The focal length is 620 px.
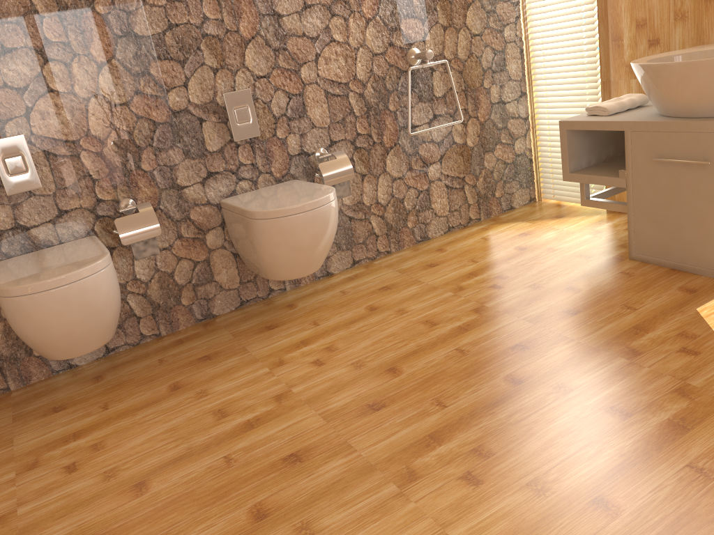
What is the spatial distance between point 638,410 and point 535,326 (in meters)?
0.58

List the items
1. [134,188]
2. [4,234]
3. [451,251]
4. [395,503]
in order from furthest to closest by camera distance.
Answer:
[451,251], [134,188], [4,234], [395,503]

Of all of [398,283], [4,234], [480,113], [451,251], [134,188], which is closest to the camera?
[4,234]

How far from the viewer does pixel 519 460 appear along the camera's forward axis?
4.97ft

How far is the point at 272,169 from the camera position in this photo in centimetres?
274

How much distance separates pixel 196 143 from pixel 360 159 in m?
0.79

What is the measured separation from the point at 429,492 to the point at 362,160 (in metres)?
1.82

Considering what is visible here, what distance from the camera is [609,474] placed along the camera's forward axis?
1.42 metres

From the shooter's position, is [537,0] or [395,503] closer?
[395,503]

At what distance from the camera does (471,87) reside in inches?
125

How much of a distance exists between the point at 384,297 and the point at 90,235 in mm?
1208

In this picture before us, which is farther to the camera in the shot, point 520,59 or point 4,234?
point 520,59

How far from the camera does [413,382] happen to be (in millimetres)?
1945

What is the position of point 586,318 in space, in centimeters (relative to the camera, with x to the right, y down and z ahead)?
(80, 18, 215)

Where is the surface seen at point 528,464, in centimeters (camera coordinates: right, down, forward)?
(41, 48, 149)

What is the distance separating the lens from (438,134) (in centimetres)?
314

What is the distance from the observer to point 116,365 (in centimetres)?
248

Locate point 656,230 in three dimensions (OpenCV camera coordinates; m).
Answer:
(1.17, -0.14, 2.41)

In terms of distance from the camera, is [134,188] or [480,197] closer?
[134,188]

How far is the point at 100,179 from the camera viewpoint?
2394mm

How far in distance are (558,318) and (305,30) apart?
5.27ft

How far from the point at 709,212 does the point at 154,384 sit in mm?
2086

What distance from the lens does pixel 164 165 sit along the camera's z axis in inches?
98.5
